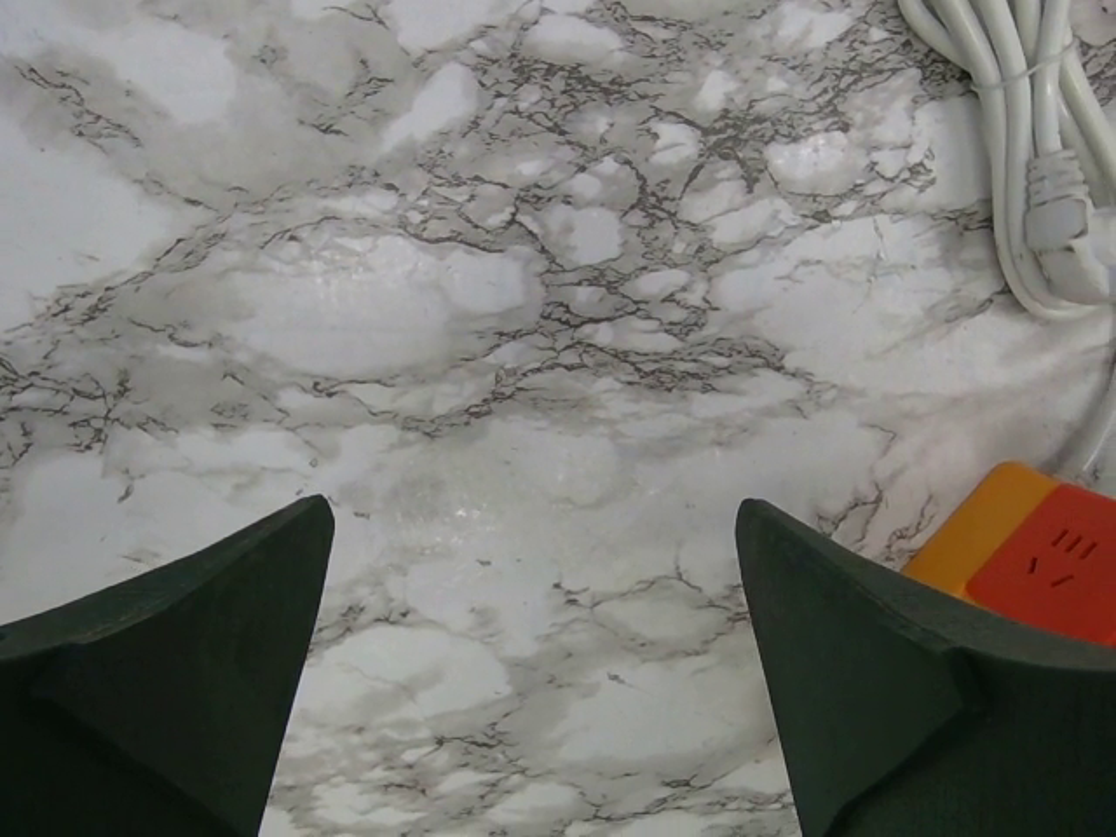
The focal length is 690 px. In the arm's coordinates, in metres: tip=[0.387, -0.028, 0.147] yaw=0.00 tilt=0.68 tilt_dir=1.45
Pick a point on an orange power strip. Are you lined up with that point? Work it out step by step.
Orange power strip: at (1024, 550)
Spot straight below the gripper: (514, 411)
Offset right in the image ≈ 0.198 m
Offset up in the image ≈ -0.053 m
Image right, in the arm's axes = (cos(yaw), sin(yaw)) = (cos(0.00), sin(0.00)) = (1.000, 0.000)
Image up, in the arm's axes = (-sin(yaw), cos(yaw)) = (0.000, 1.000)
Move = offset right × image right + offset up × image up = 0.198 × (1.000, 0.000) + (-0.053) × (0.000, 1.000) = (0.198, -0.053) m
Goal = tip + move = (0.387, -0.028) + (0.198, -0.053) = (0.585, -0.081) m
Distance to move = √(0.198² + (-0.053)²) = 0.205 m
Lined up (within 0.02 m)? 0.205 ≥ 0.02, so no
